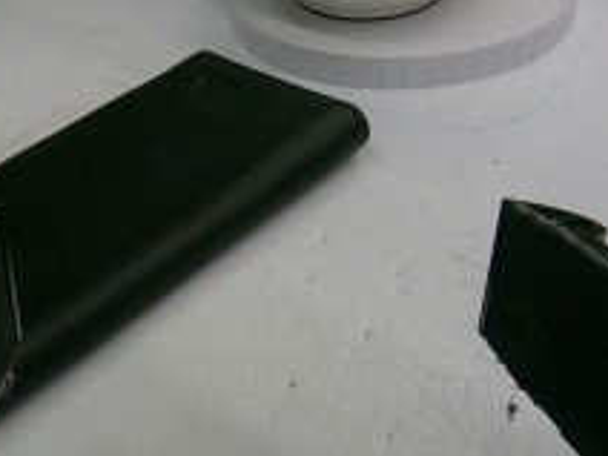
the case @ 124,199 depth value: 8.2 in
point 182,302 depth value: 7.7 in
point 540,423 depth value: 6.5 in
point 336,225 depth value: 8.7 in
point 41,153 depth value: 9.1 in
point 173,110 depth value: 9.7 in
